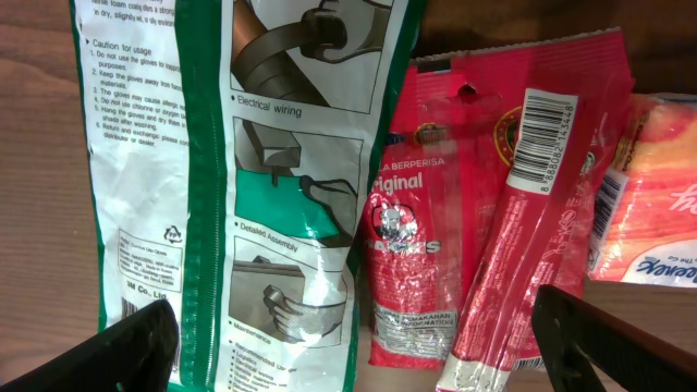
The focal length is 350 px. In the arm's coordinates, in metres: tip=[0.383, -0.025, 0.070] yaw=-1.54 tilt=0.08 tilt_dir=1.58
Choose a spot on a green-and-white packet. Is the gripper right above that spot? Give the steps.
Green-and-white packet: pixel (272, 163)
Going straight down, the gripper lands at: (354, 246)
Gap right in the image ≈ -0.028 m
Gap up in the image ≈ 0.031 m
Image right, in the arm's axes = (cos(yaw), sin(yaw)) = (cos(-1.54), sin(-1.54)) = (0.031, -1.000)
Image up, in the arm's axes = (-sin(yaw), cos(yaw)) = (1.000, 0.031)
Move = gap right × image right + gap up × image up = -0.028 × (0.031, -1.000) + 0.031 × (1.000, 0.031) = (0.030, 0.029) m
Goal = tip + move = (0.383, -0.025) + (0.030, 0.029) = (0.413, 0.004) m
Distance to move = √(0.030² + 0.029²) = 0.042 m
Lined up (within 0.02 m)? 0.042 ≥ 0.02, so no
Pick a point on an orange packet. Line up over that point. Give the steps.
Orange packet: pixel (648, 196)
Going straight down, the gripper lands at: (354, 246)
Gap right in the image ≈ 0.108 m
Gap up in the image ≈ 0.018 m
Image right, in the arm's axes = (cos(yaw), sin(yaw)) = (cos(-1.54), sin(-1.54)) = (0.031, -1.000)
Image up, in the arm's axes = (-sin(yaw), cos(yaw)) = (1.000, 0.031)
Move = gap right × image right + gap up × image up = 0.108 × (0.031, -1.000) + 0.018 × (1.000, 0.031) = (0.021, -0.107) m
Goal = tip + move = (0.383, -0.025) + (0.021, -0.107) = (0.404, -0.132) m
Distance to move = √(0.021² + (-0.107)²) = 0.109 m
Lined up before the move (within 0.02 m)? 0.109 ≥ 0.02, so no
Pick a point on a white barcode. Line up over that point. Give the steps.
White barcode: pixel (545, 137)
Going straight down, the gripper lands at: (354, 246)
Gap right in the image ≈ 0.062 m
Gap up in the image ≈ 0.040 m
Image right, in the arm's axes = (cos(yaw), sin(yaw)) = (cos(-1.54), sin(-1.54)) = (0.031, -1.000)
Image up, in the arm's axes = (-sin(yaw), cos(yaw)) = (1.000, 0.031)
Move = gap right × image right + gap up × image up = 0.062 × (0.031, -1.000) + 0.040 × (1.000, 0.031) = (0.042, -0.061) m
Goal = tip + move = (0.383, -0.025) + (0.042, -0.061) = (0.425, -0.086) m
Distance to move = √(0.042² + (-0.061)²) = 0.074 m
Lined up before the move (within 0.02 m)? 0.074 ≥ 0.02, so no
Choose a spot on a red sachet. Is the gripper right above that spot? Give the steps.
Red sachet: pixel (408, 250)
Going straight down, the gripper lands at: (354, 246)
Gap right in the image ≈ 0.022 m
Gap up in the image ≈ -0.011 m
Image right, in the arm's axes = (cos(yaw), sin(yaw)) = (cos(-1.54), sin(-1.54)) = (0.031, -1.000)
Image up, in the arm's axes = (-sin(yaw), cos(yaw)) = (1.000, 0.031)
Move = gap right × image right + gap up × image up = 0.022 × (0.031, -1.000) + (-0.011) × (1.000, 0.031) = (-0.010, -0.022) m
Goal = tip + move = (0.383, -0.025) + (-0.010, -0.022) = (0.373, -0.047) m
Distance to move = √((-0.010)² + (-0.022)²) = 0.024 m
Lined up (within 0.02 m)? 0.024 ≥ 0.02, so no
